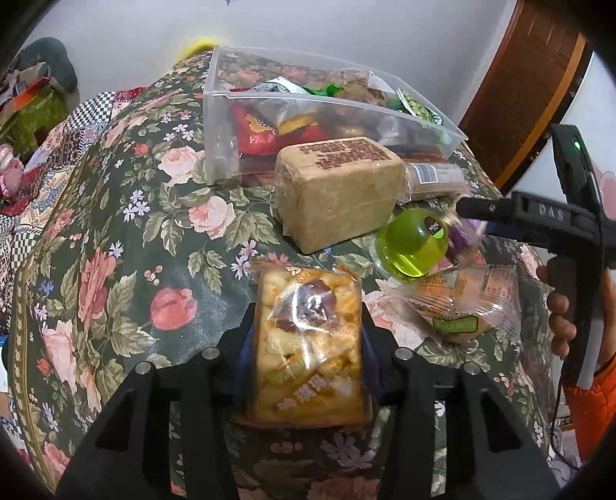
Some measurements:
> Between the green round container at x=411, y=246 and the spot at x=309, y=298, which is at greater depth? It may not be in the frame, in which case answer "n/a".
the green round container at x=411, y=246
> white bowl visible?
no
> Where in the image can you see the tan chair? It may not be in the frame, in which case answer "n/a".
n/a
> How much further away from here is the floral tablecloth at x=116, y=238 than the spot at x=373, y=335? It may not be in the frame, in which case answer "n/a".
0.034 meters
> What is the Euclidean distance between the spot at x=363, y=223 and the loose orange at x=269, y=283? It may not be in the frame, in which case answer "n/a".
n/a
